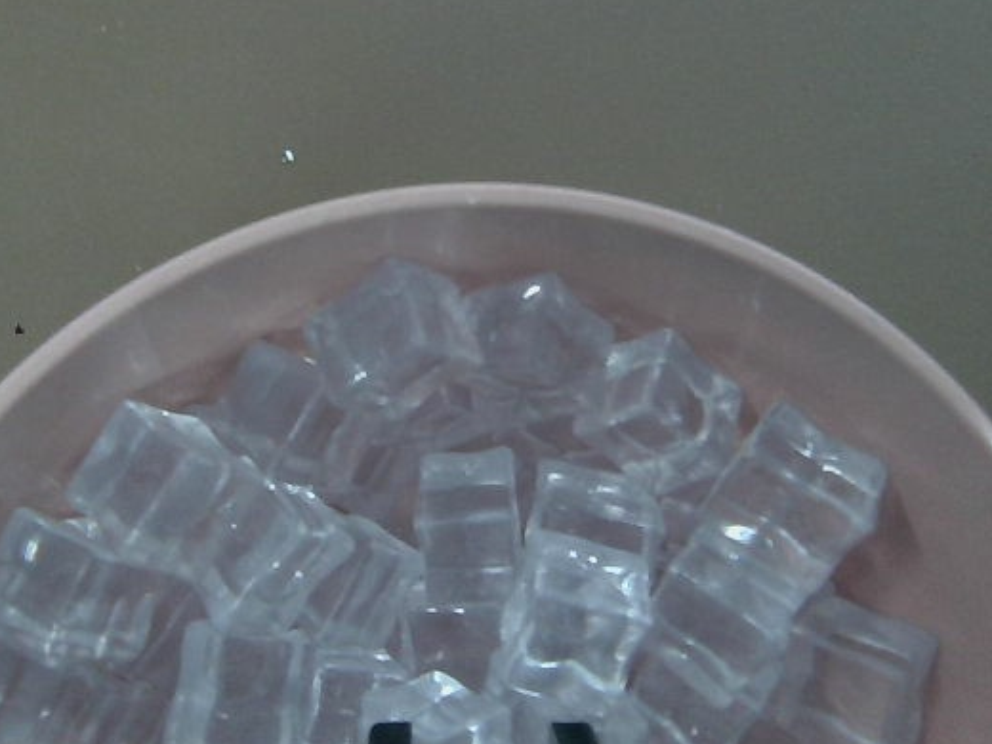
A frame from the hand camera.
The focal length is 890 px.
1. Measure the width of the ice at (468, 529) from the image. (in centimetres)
Best guess: 2cm.
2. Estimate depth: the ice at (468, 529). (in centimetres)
It's about 18cm away.
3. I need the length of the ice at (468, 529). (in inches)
Roughly 1in at its longest.
